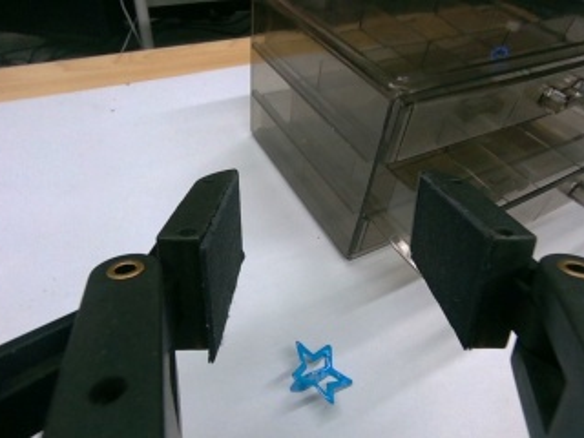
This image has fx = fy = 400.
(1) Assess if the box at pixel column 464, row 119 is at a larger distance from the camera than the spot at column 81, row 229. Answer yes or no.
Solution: no
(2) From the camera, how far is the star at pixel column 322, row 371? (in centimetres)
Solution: I'd say 18.0 cm.
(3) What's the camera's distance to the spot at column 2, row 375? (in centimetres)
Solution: Depth: 6.4 cm.
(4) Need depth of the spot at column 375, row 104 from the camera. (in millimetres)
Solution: About 162 mm.
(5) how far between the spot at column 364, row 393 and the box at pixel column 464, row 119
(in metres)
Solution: ~0.134 m
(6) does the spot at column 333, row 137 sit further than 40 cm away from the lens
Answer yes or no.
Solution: no
